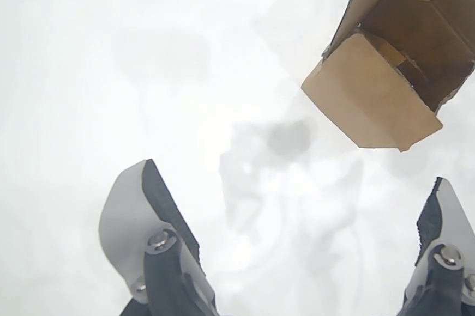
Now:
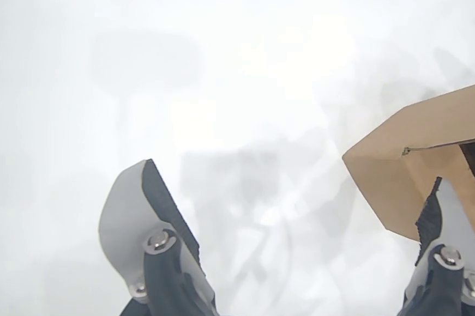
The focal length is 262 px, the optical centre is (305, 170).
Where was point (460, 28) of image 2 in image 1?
out of view
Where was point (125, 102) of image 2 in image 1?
[105, 79]
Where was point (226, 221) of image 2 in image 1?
[216, 158]
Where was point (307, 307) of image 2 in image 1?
[307, 217]
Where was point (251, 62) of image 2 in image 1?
[197, 13]
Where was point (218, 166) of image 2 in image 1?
[196, 113]
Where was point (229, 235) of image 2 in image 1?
[222, 169]
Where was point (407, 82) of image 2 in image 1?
out of view
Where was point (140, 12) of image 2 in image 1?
[93, 0]
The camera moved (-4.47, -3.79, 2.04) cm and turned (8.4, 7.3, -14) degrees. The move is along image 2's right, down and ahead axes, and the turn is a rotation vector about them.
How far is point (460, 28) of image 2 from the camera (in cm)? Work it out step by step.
In image 1: out of view, so can't triangulate
Depth by eye ~ 25.5 cm
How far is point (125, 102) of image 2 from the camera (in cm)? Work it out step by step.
In image 1: (105, 79)
Lens distortion: too large to triangulate
Depth by eye ~ 17.2 cm
